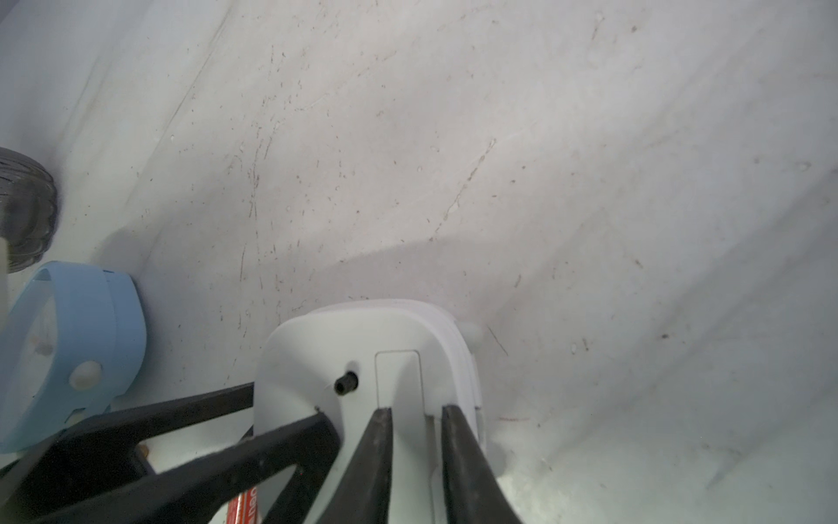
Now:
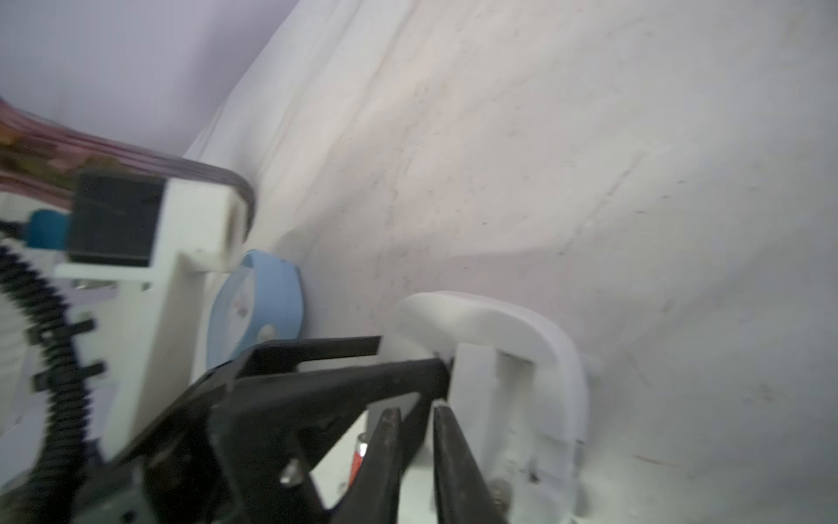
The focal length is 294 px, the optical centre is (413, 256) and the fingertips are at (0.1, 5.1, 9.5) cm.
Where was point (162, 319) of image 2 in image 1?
out of view
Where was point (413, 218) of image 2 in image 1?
[280, 209]
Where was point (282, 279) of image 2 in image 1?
[107, 297]
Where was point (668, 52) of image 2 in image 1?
[511, 42]
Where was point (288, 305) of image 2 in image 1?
[120, 330]
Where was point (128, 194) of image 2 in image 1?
out of view
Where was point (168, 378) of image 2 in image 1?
out of view
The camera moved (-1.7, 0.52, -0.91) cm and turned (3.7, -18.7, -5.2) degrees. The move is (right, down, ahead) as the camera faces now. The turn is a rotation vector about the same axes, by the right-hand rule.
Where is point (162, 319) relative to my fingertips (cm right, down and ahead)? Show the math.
Same point in image 1: out of view, so can't triangulate
Estimated depth ~ 9.7 cm
Right of the camera = (x - centre x) * depth / focal length = (162 - 413) * 9.7 / 294 = -8.3 cm
Down from the camera = (y - centre y) * depth / focal length = (319 - 256) * 9.7 / 294 = 2.1 cm
Offset = (right, down, depth) - fingertips = (-8.3, 2.1, 9.7) - (0.1, 5.1, 9.5) = (-8.4, -3.0, 0.2) cm
Between the fingers? no
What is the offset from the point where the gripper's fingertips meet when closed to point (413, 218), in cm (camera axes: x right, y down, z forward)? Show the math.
Same point in image 1: (280, 209)
Lens distortion: small
Corrected for the turn = (280, 209) rotated by (-3.7, 18.7, 5.2) degrees = (388, 225)
Shift in x = 388 - 413 = -25 px
Pixels from centre = 388 - 413 = -25 px
Depth = (focal length * move right - pixels from centre * move ahead) / shift = (294 * (-1.7) - (-25) * (-0.91)) / (-25) = (-499.8 - 22.75) / (-25) = -522.55 / (-25) = 20.9 cm
Right of the camera ~ 0.0 cm
Down from the camera ~ -2.5 cm
Offset = (right, down, depth) - fingertips = (0.0, -2.5, 20.9) - (0.1, 5.1, 9.5) = (-0.1, -7.6, 11.4) cm
Between the fingers? no
